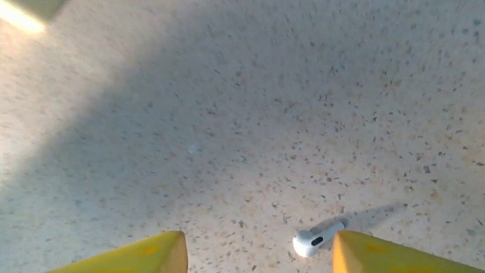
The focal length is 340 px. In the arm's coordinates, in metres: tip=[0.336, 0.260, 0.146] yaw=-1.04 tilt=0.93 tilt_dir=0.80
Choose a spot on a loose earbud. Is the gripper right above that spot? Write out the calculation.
Loose earbud: at (318, 234)
Spot straight below the gripper: (333, 262)
Error right in the image ≈ -0.006 m
Error up in the image ≈ 0.016 m
Image right, in the arm's axes = (cos(yaw), sin(yaw)) = (cos(-1.04), sin(-1.04)) = (0.506, -0.862)
Image up, in the arm's axes = (-sin(yaw), cos(yaw)) = (0.862, 0.506)
Move = error right × image right + error up × image up = -0.006 × (0.506, -0.862) + 0.016 × (0.862, 0.506) = (0.011, 0.013) m
New position = tip + move = (0.336, 0.260) + (0.011, 0.013) = (0.347, 0.273) m
Distance to move = √(0.011² + 0.013²) = 0.017 m
Lined up (within 0.02 m)? 0.017 < 0.02, so yes
